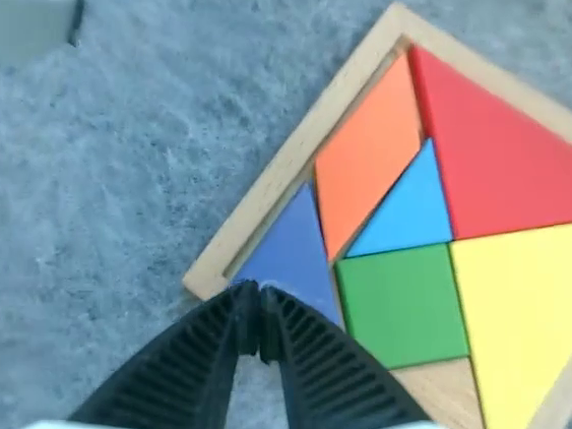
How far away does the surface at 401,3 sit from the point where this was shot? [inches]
About 6.6 inches.
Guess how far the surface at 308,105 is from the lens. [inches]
Close to 6.4 inches.
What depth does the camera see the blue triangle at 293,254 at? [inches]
I'd estimate 5.8 inches.
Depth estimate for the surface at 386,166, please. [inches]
I'd say 6.0 inches.
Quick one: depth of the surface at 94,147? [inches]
Maybe 6.3 inches.
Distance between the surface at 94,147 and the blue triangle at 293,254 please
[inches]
It's about 3.1 inches.
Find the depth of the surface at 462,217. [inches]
The surface at 462,217 sits about 5.9 inches away.
